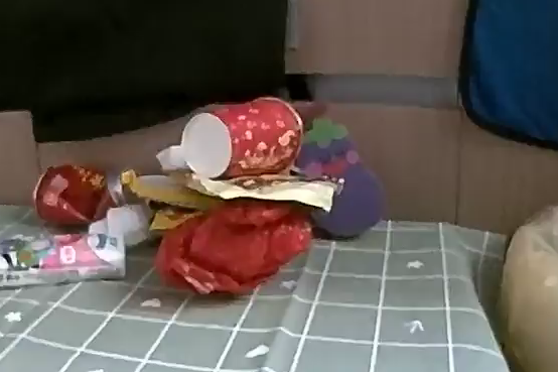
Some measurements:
1. Pushing it away from the image centre, which direction does the flat pink-white pack go: right or left?
left
2. Which side of the crumpled red wrapper would I tap, left or right as seen in the image, to move it farther from the small red packet located at <72, 194>?
left
3. If a box is put right beside the flat pink-white pack on its right-hand side in the picture, is it horizontally closer to the red paper cup than the flat pink-white pack is?
yes
4. In the camera view, does sliding the red paper cup away from the small red packet located at <72, 194> mean moving it left or right?
right
